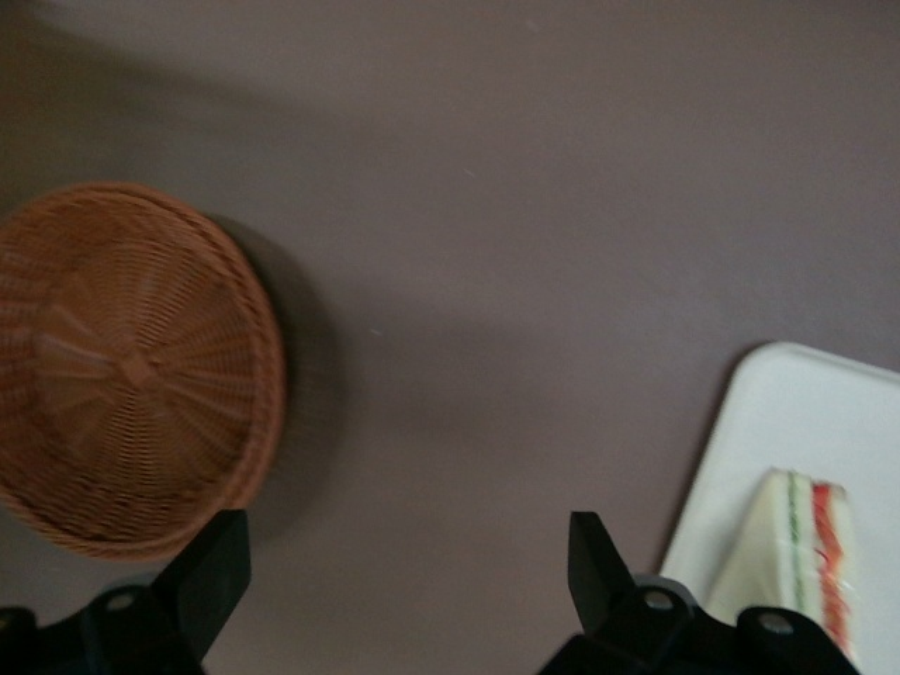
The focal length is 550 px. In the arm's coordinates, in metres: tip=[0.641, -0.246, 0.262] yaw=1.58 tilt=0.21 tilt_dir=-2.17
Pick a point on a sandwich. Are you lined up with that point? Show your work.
Sandwich: pixel (795, 556)
Spot straight below the gripper: (495, 398)
Error right in the image ≈ 0.206 m
Error up in the image ≈ -0.103 m
Image right, in the arm's axes = (cos(yaw), sin(yaw)) = (cos(1.58), sin(1.58)) = (-0.009, 1.000)
Image up, in the arm's axes = (-sin(yaw), cos(yaw)) = (-1.000, -0.009)
Move = error right × image right + error up × image up = 0.206 × (-0.009, 1.000) + (-0.103) × (-1.000, -0.009) = (0.101, 0.207) m
Target = tip + move = (0.641, -0.246) + (0.101, 0.207) = (0.742, -0.039) m
Distance to move = √(0.101² + 0.207²) = 0.230 m
Lined up (within 0.02 m)? 0.230 ≥ 0.02, so no
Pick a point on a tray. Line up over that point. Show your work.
Tray: pixel (802, 422)
Spot straight below the gripper: (495, 398)
Error right in the image ≈ 0.215 m
Error up in the image ≈ -0.013 m
Image right, in the arm's axes = (cos(yaw), sin(yaw)) = (cos(1.58), sin(1.58)) = (-0.009, 1.000)
Image up, in the arm's axes = (-sin(yaw), cos(yaw)) = (-1.000, -0.009)
Move = error right × image right + error up × image up = 0.215 × (-0.009, 1.000) + (-0.013) × (-1.000, -0.009) = (0.011, 0.215) m
Target = tip + move = (0.641, -0.246) + (0.011, 0.215) = (0.652, -0.031) m
Distance to move = √(0.011² + 0.215²) = 0.215 m
Already lined up (within 0.02 m)? 0.215 ≥ 0.02, so no
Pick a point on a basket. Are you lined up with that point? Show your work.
Basket: pixel (127, 366)
Spot straight below the gripper: (495, 398)
Error right in the image ≈ -0.308 m
Error up in the image ≈ 0.024 m
Image right, in the arm's axes = (cos(yaw), sin(yaw)) = (cos(1.58), sin(1.58)) = (-0.009, 1.000)
Image up, in the arm's axes = (-sin(yaw), cos(yaw)) = (-1.000, -0.009)
Move = error right × image right + error up × image up = -0.308 × (-0.009, 1.000) + 0.024 × (-1.000, -0.009) = (-0.021, -0.308) m
Target = tip + move = (0.641, -0.246) + (-0.021, -0.308) = (0.620, -0.554) m
Distance to move = √((-0.021)² + (-0.308)²) = 0.309 m
Lined up (within 0.02 m)? 0.309 ≥ 0.02, so no
